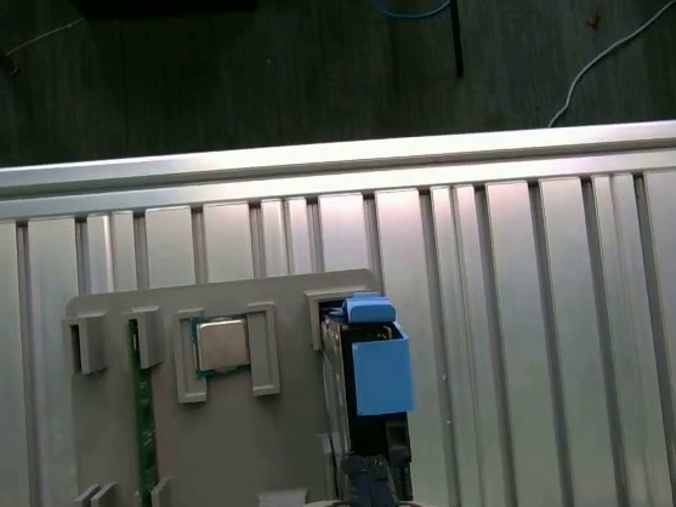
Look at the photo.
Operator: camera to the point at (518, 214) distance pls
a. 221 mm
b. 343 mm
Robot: b. 343 mm
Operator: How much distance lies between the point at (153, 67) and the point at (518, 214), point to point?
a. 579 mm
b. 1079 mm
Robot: b. 1079 mm
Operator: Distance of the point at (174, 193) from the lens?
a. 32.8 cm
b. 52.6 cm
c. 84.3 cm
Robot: a. 32.8 cm
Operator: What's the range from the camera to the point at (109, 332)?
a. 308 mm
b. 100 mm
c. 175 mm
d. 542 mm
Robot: a. 308 mm
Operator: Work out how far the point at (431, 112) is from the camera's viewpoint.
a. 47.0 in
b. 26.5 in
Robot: a. 47.0 in
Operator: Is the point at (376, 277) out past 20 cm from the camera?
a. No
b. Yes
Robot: b. Yes
